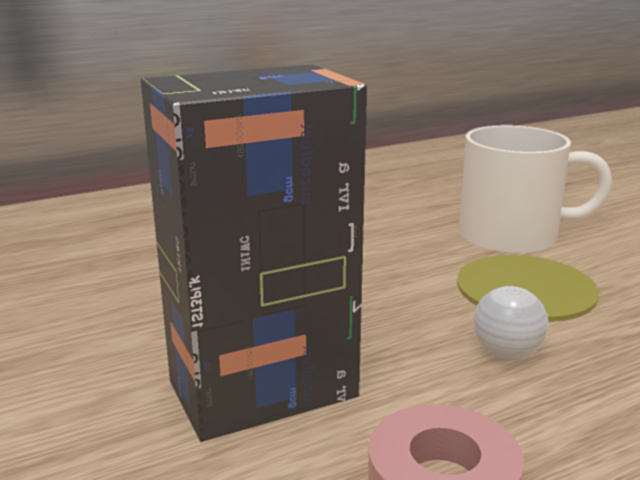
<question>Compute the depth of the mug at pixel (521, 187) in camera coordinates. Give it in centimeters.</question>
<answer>About 55.2cm.</answer>
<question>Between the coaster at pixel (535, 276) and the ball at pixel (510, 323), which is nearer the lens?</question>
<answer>The ball.</answer>
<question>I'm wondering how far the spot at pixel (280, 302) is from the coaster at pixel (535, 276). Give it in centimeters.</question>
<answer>About 24.5cm.</answer>
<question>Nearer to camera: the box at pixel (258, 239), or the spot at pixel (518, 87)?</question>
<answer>The box at pixel (258, 239).</answer>
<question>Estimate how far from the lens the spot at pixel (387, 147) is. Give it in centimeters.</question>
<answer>About 84.2cm.</answer>
